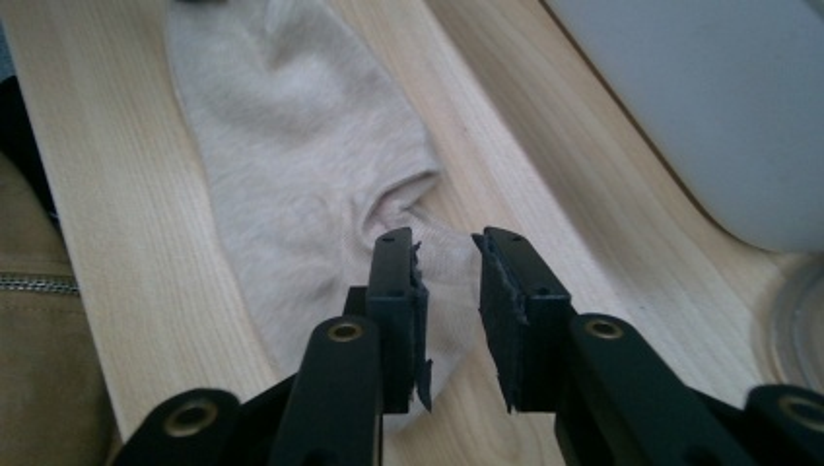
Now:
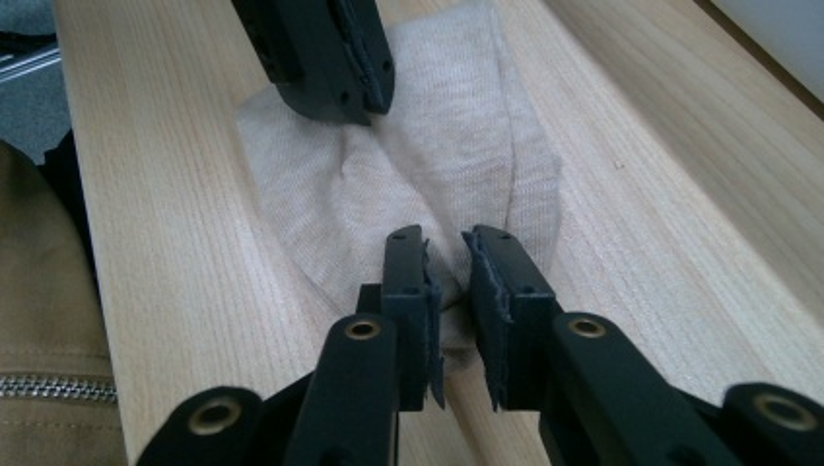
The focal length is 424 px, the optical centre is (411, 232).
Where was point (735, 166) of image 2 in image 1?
[546, 130]
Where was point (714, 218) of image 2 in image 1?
[526, 169]
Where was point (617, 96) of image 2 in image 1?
[468, 75]
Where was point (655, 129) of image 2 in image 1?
[493, 101]
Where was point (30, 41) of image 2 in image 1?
out of view
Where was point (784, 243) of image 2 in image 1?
[570, 186]
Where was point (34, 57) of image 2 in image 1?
out of view
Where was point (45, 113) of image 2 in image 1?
out of view
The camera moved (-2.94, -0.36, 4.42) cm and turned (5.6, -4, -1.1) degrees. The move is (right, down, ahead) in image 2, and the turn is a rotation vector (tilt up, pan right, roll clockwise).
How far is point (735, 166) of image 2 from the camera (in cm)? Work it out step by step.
In image 1: (546, 130)
Lens distortion: small
Corrected for the turn = (546, 130) rotated by (-5.6, 4, 1.1) degrees = (578, 174)
Parallax in x = 578 - 735 = -157 px
Pixels from centre = 578 - 411 = 167 px
Depth = (focal length * move right - pixels from centre * move ahead) / parallax = (424 * (-2.94) - 167 * 4.42) / (-157) = (-1246.56 - 738.14) / (-157) = -1984.7 / (-157) = 12.6 cm
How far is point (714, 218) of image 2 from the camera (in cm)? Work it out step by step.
In image 1: (526, 169)
Lens distortion: small
Corrected for the turn = (526, 169) rotated by (-5.6, 4, 1.1) degrees = (558, 213)
Parallax in x = 558 - 714 = -156 px
Pixels from centre = 558 - 411 = 147 px
Depth = (focal length * move right - pixels from centre * move ahead) / parallax = (424 * (-2.94) - 147 * 4.42) / (-156) = (-1246.56 - 649.74) / (-156) = -1896.3 / (-156) = 12.2 cm
